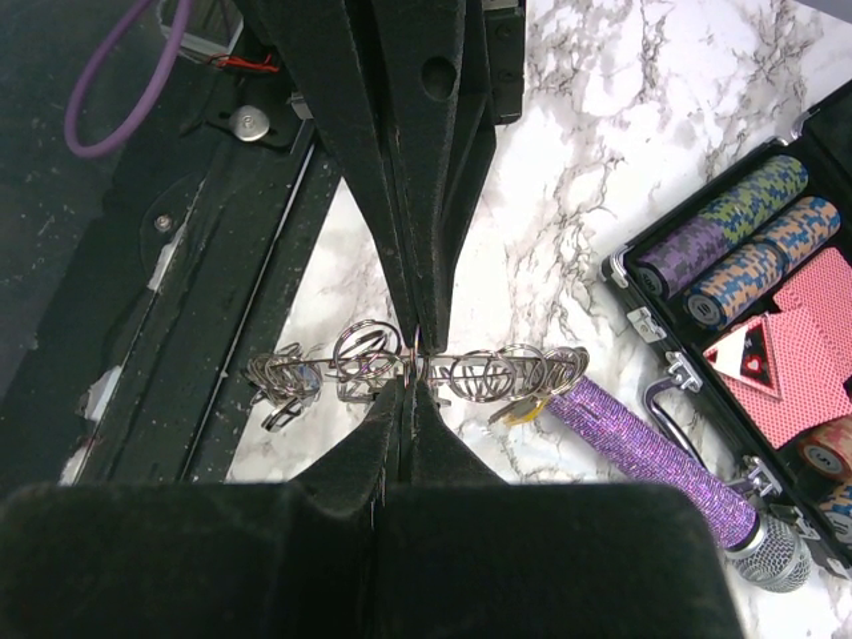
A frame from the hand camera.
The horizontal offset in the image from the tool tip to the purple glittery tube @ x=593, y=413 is twelve centimetres to the right.
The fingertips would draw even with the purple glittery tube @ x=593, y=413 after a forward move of eleven centimetres.
